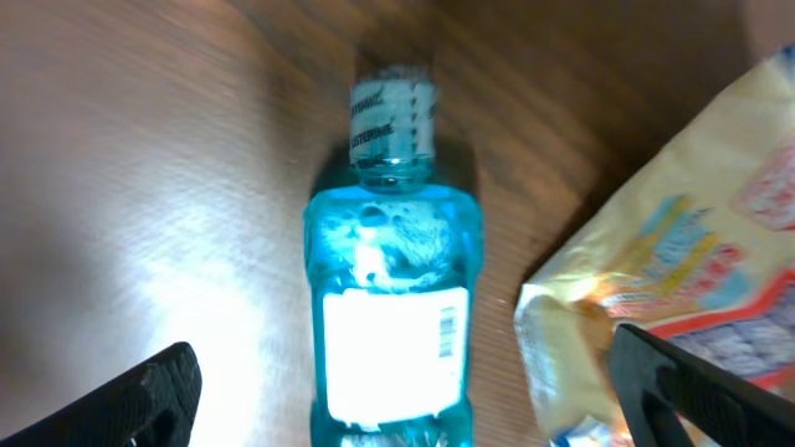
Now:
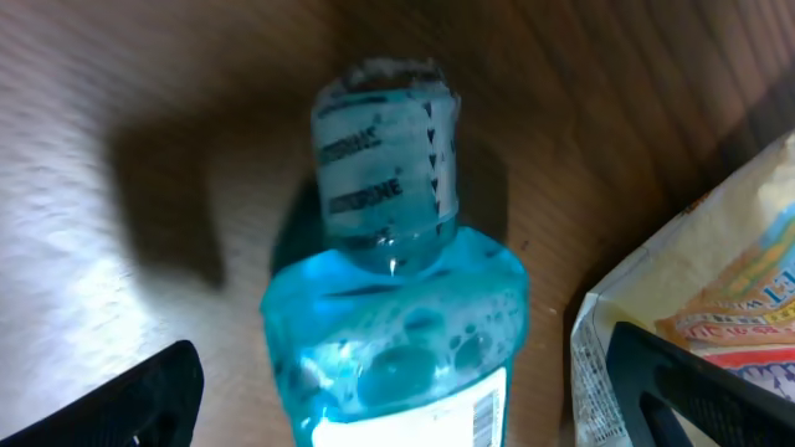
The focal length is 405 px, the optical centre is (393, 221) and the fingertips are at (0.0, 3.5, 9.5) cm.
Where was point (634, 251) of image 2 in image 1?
[558, 249]
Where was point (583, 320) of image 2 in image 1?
[522, 307]
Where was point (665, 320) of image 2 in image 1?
[577, 300]
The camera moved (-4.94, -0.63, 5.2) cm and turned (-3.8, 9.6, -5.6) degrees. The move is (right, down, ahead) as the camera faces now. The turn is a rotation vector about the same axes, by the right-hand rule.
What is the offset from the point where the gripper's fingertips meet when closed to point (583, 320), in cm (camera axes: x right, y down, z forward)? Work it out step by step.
Match in image 1: (522, 307)
Lens distortion: small
Corrected for the turn = (522, 307) rotated by (3.8, -9.6, 5.6) degrees = (442, 285)
Shift in x = 442 − 583 = -141 px
Pixels from centre = 442 − 393 = 49 px
Depth = (focal length × move right − pixels from centre × move ahead) ÷ shift = (405 × (-4.94) − 49 × 5.2) ÷ (-141) = (-2000.7 − 254.8) ÷ (-141) = -2255.5 ÷ (-141) = 16.0 cm
Right of the camera = (x − centre x) × depth ÷ focal length = (583 − 393) × 16.0 ÷ 405 = 7.5 cm
Down from the camera = (y − centre y) × depth ÷ focal length = (320 − 221) × 16.0 ÷ 405 = 3.9 cm
From the fingertips = (right, down, depth) − fingertips = (7.5, 3.9, 16.0) − (0.0, 3.5, 9.5) = (7.5, 0.4, 6.5) cm
Between the fingers? no
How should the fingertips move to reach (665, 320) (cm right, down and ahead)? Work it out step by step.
Match in image 1: (577, 300)
Lens distortion: small
Corrected for the turn = (577, 300) rotated by (3.8, -9.6, 5.6) degrees = (492, 282)
Shift in x = 492 − 665 = -173 px
Pixels from centre = 492 − 393 = 99 px
Depth = (focal length × move right − pixels from centre × move ahead) ÷ shift = (405 × (-4.94) − 99 × 5.2) ÷ (-173) = (-2000.7 − 514.8) ÷ (-173) = -2515.5 ÷ (-173) = 14.5 cm
Right of the camera = (x − centre x) × depth ÷ focal length = (665 − 393) × 14.5 ÷ 405 = 9.7 cm
Down from the camera = (y − centre y) × depth ÷ focal length = (320 − 221) × 14.5 ÷ 405 = 3.5 cm
From the fingertips = (right, down, depth) − fingertips = (9.7, 3.5, 14.5) − (0.0, 3.5, 9.5) = (9.7, 0.0, 5.0) cm
Between the fingers? no
